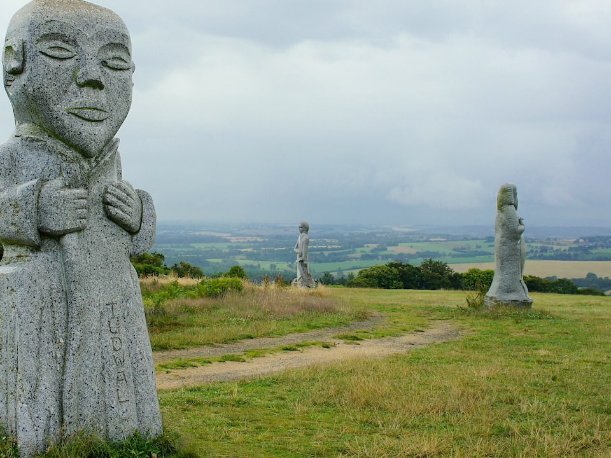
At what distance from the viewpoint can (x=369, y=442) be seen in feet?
24.2

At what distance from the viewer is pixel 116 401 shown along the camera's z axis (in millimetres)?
6231

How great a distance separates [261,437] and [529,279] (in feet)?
94.7

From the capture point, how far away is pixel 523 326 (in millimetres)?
17956

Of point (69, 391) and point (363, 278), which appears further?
point (363, 278)

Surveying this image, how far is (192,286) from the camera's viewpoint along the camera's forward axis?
21570 millimetres

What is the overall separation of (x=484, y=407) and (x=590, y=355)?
535cm

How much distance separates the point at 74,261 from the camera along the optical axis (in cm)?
615

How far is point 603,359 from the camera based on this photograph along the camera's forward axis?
42.6ft

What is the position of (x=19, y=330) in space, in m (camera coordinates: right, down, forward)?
(-2.45, 0.87, 5.92)

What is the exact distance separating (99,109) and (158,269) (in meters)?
22.1

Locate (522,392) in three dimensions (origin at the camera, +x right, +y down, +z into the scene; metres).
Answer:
(2.93, 2.22, 9.92)

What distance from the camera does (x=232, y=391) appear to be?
9680mm

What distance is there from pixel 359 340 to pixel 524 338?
3549 mm

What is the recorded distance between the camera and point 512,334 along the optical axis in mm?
16472

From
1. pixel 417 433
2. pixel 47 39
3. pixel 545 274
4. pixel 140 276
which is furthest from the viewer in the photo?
pixel 545 274

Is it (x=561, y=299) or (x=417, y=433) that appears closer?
(x=417, y=433)

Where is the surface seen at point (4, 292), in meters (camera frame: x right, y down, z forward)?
(-2.61, 0.55, 5.96)

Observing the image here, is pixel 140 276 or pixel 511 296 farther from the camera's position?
pixel 140 276

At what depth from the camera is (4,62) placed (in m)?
6.17

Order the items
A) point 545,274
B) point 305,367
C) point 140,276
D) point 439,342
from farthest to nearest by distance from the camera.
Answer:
1. point 545,274
2. point 140,276
3. point 439,342
4. point 305,367

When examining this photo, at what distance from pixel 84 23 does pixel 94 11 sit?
0.23 metres

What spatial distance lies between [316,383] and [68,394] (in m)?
4.79
